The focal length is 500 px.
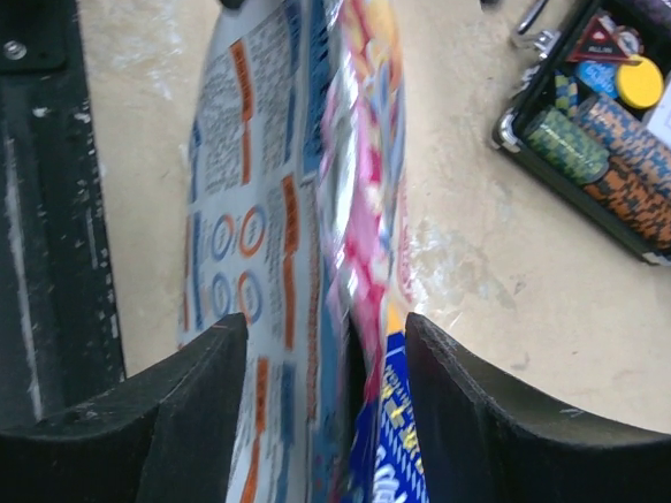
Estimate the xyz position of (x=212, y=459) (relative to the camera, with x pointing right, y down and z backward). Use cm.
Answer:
(-2.6, 4.3, -10.2)

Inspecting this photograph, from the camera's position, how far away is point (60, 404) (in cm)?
36.7

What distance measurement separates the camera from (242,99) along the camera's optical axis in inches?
9.04

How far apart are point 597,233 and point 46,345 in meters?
0.492

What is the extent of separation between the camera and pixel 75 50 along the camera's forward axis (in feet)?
1.313

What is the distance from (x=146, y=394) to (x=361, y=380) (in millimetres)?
78

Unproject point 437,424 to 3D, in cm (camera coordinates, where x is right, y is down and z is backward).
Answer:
(2.1, 3.5, -10.1)

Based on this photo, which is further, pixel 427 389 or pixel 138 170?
pixel 138 170

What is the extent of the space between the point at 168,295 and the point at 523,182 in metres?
0.334

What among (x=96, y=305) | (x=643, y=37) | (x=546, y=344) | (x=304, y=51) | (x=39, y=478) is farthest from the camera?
(x=643, y=37)

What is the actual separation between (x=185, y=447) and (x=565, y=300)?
454 millimetres

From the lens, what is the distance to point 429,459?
108 mm

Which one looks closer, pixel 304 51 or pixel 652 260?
pixel 304 51

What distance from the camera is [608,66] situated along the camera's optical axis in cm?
48.5

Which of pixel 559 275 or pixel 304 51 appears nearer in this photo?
pixel 304 51

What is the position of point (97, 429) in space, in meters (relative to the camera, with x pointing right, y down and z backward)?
(-0.031, 0.023, -0.063)

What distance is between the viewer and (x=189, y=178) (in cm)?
41.0

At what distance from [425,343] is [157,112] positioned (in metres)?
0.364

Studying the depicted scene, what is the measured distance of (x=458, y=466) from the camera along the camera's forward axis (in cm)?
8.4

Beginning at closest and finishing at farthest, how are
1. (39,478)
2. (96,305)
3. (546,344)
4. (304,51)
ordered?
(39,478) → (304,51) → (96,305) → (546,344)

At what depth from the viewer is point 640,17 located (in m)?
0.489

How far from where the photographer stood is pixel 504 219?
1.521 ft

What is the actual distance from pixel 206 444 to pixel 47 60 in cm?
40.2
